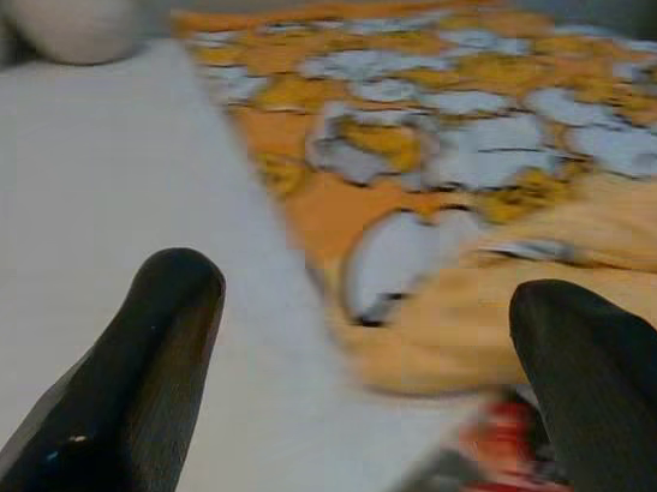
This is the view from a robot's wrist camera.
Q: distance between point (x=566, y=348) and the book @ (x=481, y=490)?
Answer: 169mm
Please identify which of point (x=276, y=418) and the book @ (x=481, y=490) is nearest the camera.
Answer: the book @ (x=481, y=490)
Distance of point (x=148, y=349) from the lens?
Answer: 67mm
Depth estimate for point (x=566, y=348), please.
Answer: 85mm
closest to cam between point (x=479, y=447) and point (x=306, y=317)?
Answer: point (x=479, y=447)
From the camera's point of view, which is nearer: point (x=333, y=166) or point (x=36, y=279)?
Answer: point (x=36, y=279)
